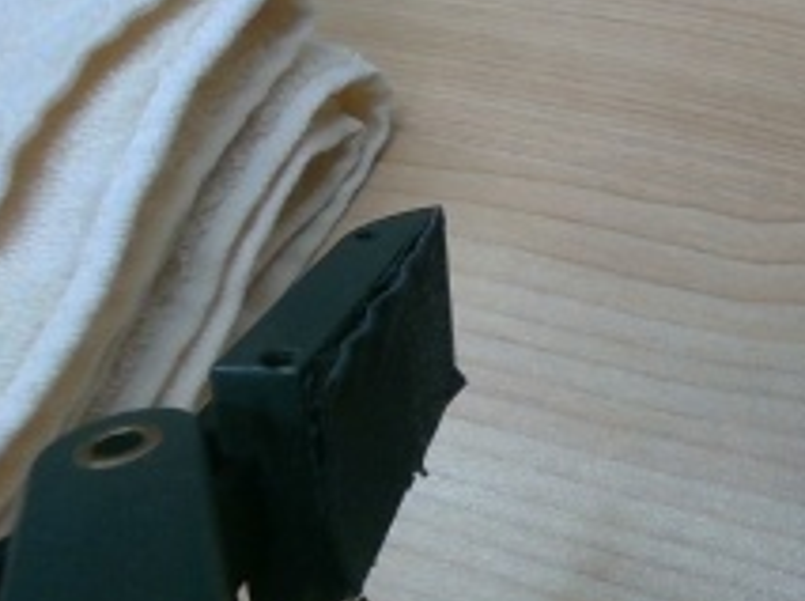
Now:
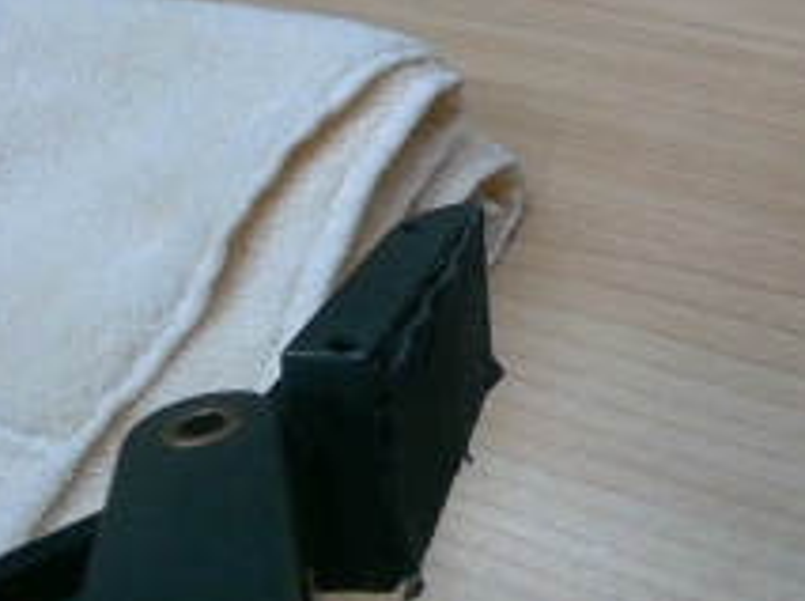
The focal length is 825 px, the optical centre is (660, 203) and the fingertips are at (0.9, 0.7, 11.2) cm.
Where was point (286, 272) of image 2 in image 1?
[86, 193]
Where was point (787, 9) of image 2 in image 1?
out of view
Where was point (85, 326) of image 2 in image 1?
out of view
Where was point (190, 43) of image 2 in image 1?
out of view
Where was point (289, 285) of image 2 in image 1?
[89, 208]
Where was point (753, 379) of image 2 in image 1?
[643, 298]
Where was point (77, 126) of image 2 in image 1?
out of view
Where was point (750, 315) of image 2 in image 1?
[639, 230]
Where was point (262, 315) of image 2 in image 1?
[58, 245]
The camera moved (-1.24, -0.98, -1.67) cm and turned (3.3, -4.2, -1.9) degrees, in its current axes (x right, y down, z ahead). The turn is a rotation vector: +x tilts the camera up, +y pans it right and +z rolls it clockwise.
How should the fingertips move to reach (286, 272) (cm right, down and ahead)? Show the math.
In image 1: (86, 193)
Lens distortion: small
With the camera's turn undone = (86, 193) rotated by (-3.3, 4.2, 1.9) degrees = (171, 223)
Shift in x = 171 − 286 = -115 px
Pixels from centre = 171 − 660 = -489 px
Depth = (focal length × move right − pixels from centre × move ahead) / shift = (825 × (-1.24) − (-489) × (-1.67)) / (-115) = (-1023 − 816.63) / (-115) = -1839.63 / (-115) = 16.0 cm
Right of the camera = (x − centre x) × depth / focal length = (286 − 660) × 16.0 / 825 = -7.3 cm
Down from the camera = (y − centre y) × depth / focal length = (272 − 203) × 16.0 / 825 = 1.3 cm
From the fingertips = (right, down, depth) − fingertips = (-7.3, 1.3, 16.0) − (0.9, 0.7, 11.2) = (-8.2, 0.6, 4.8) cm
Between the fingers? no
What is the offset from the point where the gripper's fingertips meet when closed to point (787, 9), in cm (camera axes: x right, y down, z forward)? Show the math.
In image 1: out of view, so can't triangulate
Depth by eye ≈ 25.1 cm
Right of the camera = (x − centre x) × depth / focal length = (787 − 660) × 25.1 / 825 = 3.9 cm
Down from the camera = (y − centre y) × depth / focal length = (9 − 203) × 25.1 / 825 = -5.9 cm
From the fingertips = (right, down, depth) − fingertips = (3.9, -5.9, 25.1) − (0.9, 0.7, 11.2) = (3.0, -6.6, 13.9) cm
Between the fingers? no
